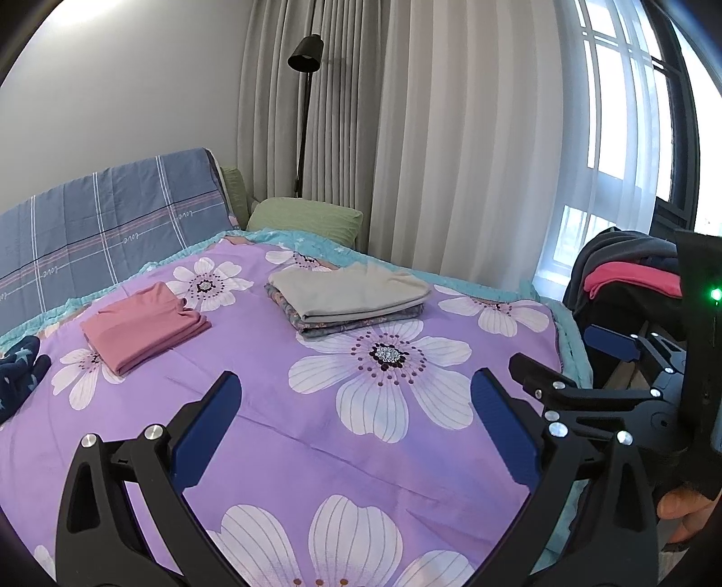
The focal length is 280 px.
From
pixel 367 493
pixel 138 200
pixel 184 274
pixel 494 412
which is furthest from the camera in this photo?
pixel 138 200

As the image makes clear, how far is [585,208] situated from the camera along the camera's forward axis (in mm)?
673

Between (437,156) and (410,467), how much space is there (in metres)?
0.961

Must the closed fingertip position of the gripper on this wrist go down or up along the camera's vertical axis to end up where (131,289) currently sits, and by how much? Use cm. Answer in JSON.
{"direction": "up", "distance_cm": 4.4}

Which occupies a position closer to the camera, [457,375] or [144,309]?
[457,375]

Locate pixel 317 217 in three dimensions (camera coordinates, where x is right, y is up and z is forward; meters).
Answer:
(-0.153, 0.275, 0.992)

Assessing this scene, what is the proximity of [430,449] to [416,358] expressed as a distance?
134 millimetres

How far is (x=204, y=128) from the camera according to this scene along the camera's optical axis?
3.741ft

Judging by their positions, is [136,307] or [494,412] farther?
[136,307]

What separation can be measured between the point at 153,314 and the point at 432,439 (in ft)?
1.617

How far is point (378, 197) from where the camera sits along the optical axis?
41.55 inches

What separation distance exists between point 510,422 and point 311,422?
0.224m

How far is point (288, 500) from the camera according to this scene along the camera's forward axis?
7.31 inches

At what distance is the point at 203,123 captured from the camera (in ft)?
3.676

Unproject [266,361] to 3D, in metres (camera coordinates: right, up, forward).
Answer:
(-0.118, -0.087, 0.335)

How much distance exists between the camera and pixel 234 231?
1.052 m

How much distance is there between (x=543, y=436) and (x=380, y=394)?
0.813 feet

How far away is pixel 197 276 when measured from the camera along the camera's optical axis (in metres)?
0.641

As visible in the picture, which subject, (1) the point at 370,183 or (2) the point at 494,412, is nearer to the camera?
(2) the point at 494,412

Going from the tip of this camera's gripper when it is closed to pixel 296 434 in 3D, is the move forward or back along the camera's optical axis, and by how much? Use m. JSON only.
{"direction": "forward", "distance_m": 0.112}

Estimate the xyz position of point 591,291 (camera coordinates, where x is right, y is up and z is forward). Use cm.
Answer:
(35.7, 0.3, 31.6)

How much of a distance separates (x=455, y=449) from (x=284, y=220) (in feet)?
3.316

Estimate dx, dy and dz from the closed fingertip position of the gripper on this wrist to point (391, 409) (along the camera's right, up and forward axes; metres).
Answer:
(0.034, -0.089, 0.146)

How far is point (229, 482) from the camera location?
0.189 m

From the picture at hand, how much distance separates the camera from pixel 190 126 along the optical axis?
1061 mm

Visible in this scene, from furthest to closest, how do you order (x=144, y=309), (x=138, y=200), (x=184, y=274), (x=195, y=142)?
(x=195, y=142)
(x=138, y=200)
(x=184, y=274)
(x=144, y=309)

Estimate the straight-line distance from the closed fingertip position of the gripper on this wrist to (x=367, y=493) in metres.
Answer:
0.157
